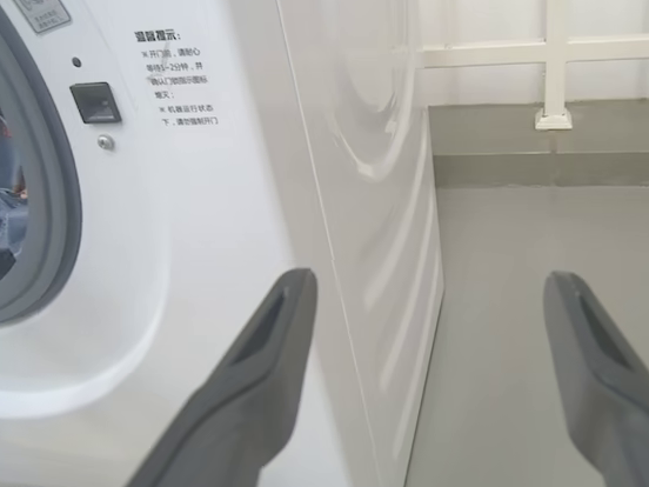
Can you tell how far point column 61, row 355 is from the camera?
=> 48.5 cm
Compared with point column 602, row 97, is point column 285, row 182 closer to the camera? True or false?
=> true
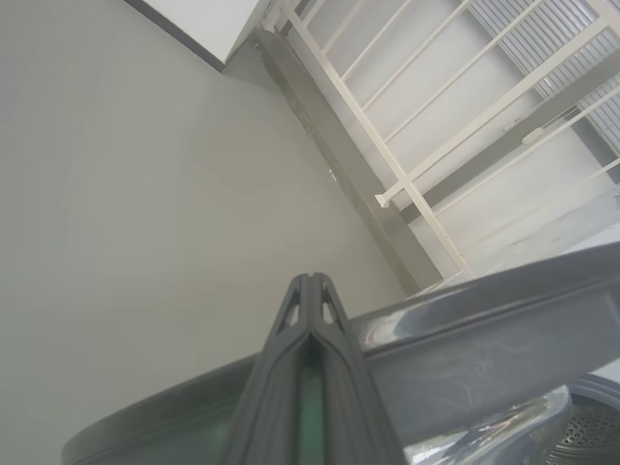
Can you tell how far point column 484, row 57 is from the camera?
=> 105.1 cm
Compared with point column 422, row 137, is point column 298, row 126 closer to the camera? True or false?
=> false
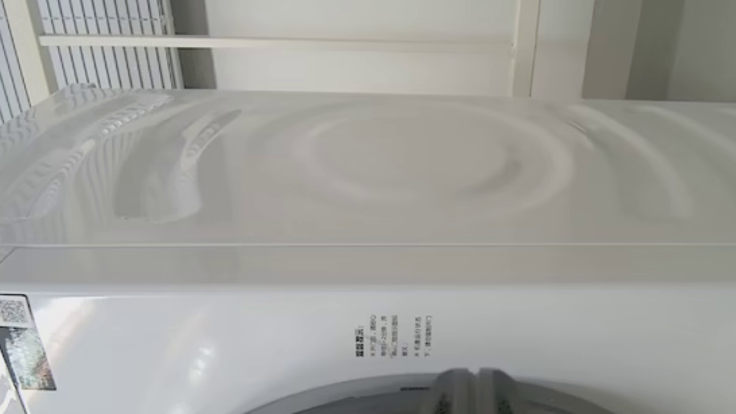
Can you tell how far point column 283, row 49 is from the camera?
=> 136.7 cm
Compared with point column 175, row 242, is point column 348, row 39 closer to the camera? True or false?
=> false
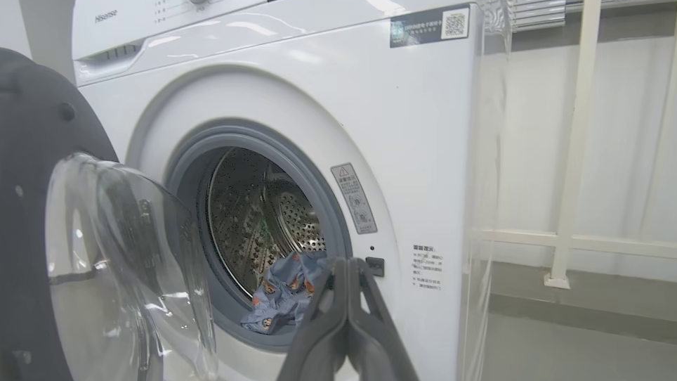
Can you tell how far point column 161, row 3 is from the camera?
=> 49.0 cm
Compared with point column 571, row 29, is point column 182, row 39 closer to the camera? True or false?
=> true
